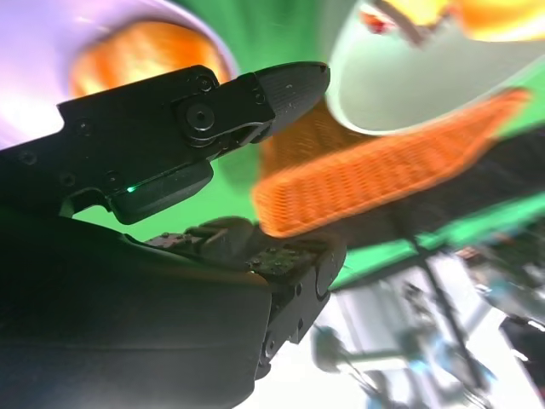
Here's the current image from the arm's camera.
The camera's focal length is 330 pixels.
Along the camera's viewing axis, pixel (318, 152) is 30.1 cm out.
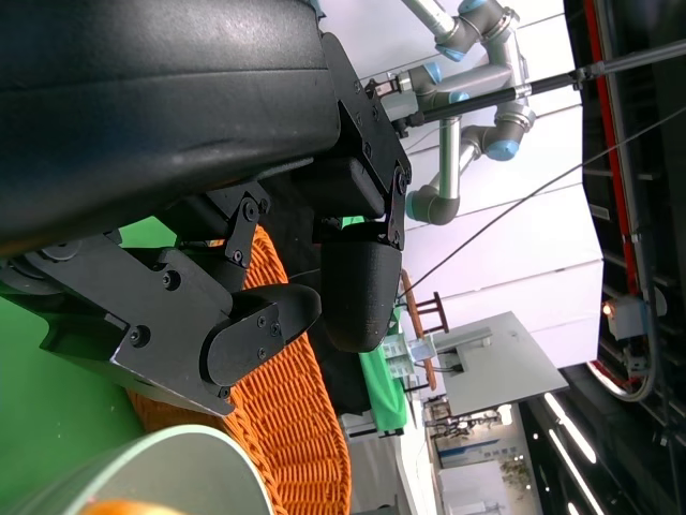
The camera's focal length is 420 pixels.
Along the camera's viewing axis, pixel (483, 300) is 208.2 cm out.
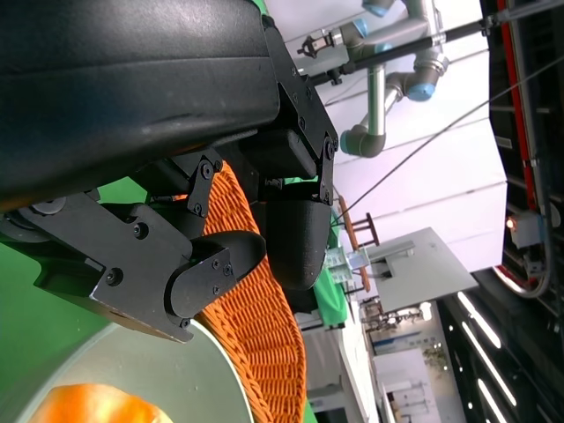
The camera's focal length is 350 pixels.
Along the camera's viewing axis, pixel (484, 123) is 190.3 cm out.
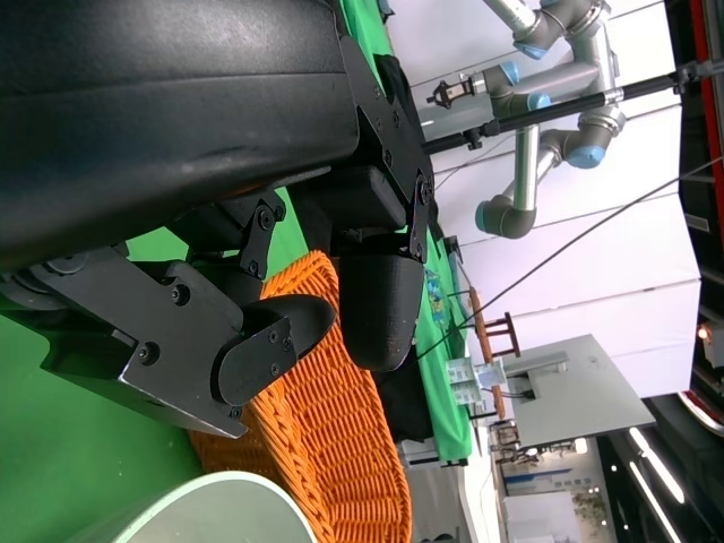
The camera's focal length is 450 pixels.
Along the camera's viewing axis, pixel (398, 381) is 94.8 cm out.
